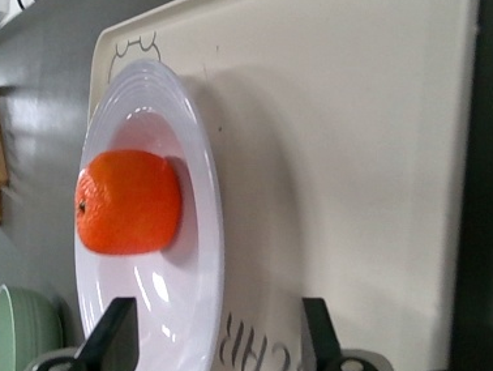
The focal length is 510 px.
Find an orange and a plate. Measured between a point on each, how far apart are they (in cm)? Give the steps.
Orange: at (127, 201), depth: about 29.3 cm
Plate: at (148, 111), depth: about 30.6 cm
Offset in the image plane: about 5.4 cm
Depth offset = 30.6 - 29.3 = 1.3 cm
Total distance = sqrt(offset in the image plane^2 + depth offset^2) = sqrt(5.4^2 + 1.3^2) = 5.6 cm
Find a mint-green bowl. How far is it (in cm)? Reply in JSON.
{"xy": [29, 329], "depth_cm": 52.5}
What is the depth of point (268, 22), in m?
0.258
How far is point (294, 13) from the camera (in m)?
0.242
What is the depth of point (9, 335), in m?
0.595
